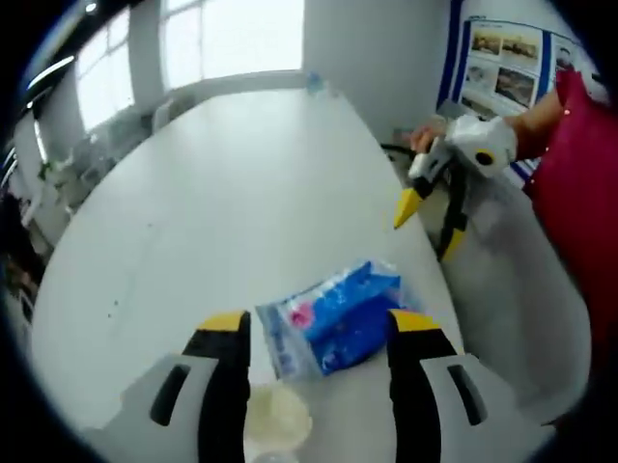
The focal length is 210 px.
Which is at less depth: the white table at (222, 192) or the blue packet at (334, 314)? The blue packet.
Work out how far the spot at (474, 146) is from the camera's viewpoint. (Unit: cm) Around 16.5 cm.
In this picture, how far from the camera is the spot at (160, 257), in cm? Around 30.2 cm.
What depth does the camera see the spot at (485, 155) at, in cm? Around 16.2 cm.
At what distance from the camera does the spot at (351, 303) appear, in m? Around 0.211 m.
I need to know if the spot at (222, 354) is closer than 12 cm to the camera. Yes.
